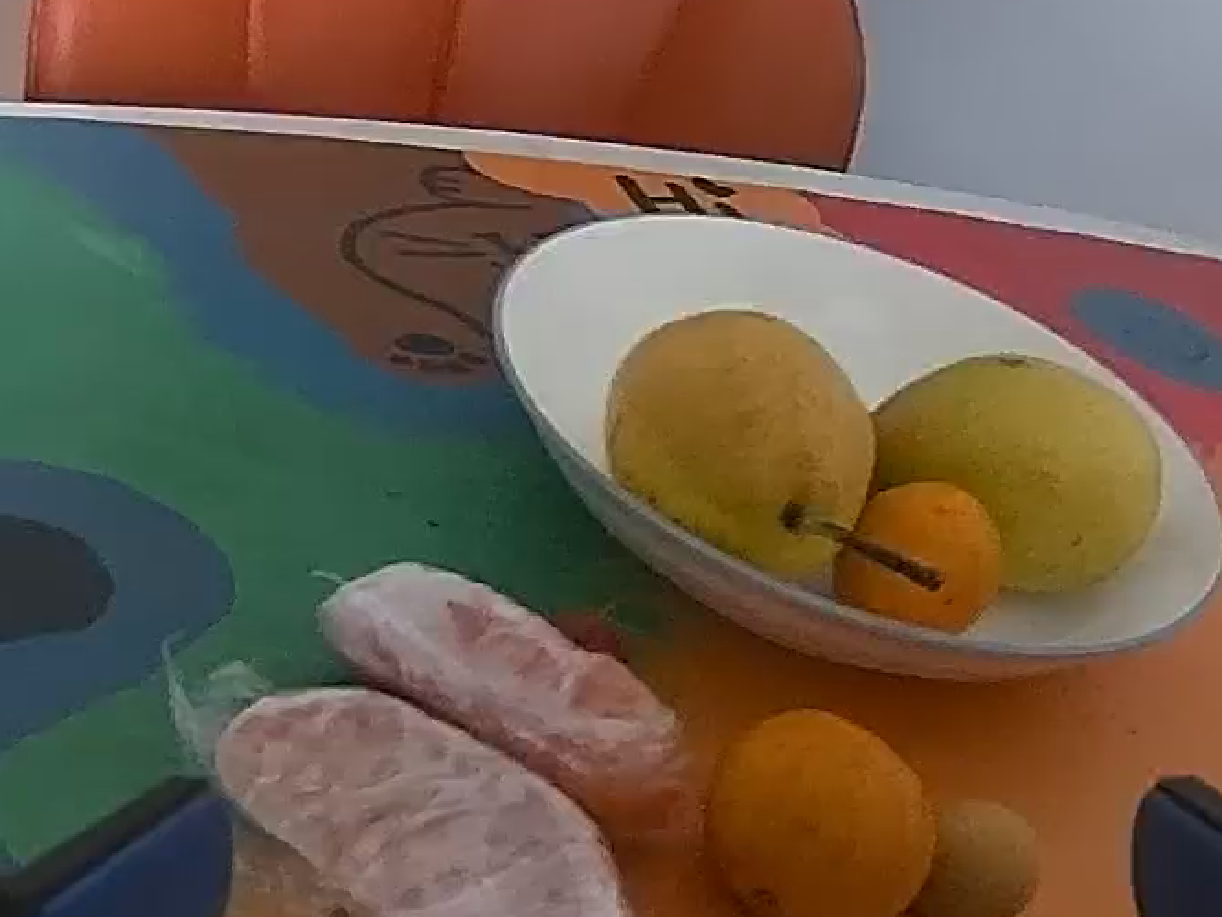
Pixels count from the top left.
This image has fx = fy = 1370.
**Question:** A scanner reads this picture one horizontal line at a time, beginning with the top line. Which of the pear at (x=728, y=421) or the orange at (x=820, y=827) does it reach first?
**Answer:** the pear

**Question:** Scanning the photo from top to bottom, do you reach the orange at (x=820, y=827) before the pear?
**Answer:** no

